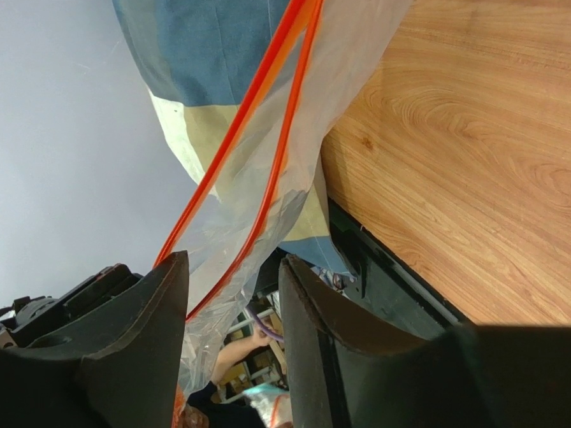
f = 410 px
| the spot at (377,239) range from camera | 483 millimetres |
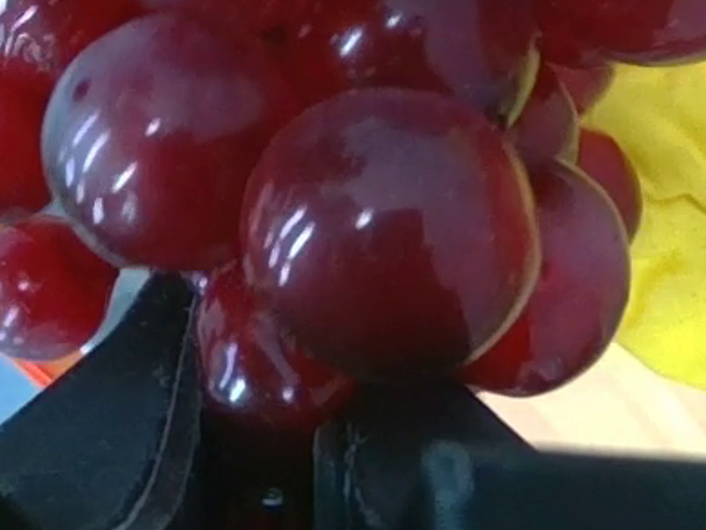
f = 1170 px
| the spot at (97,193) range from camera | 89 millimetres |
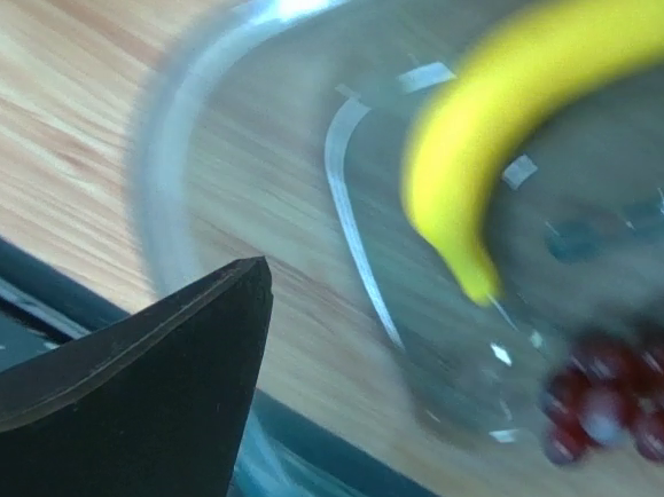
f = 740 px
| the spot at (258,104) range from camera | 334 millimetres |
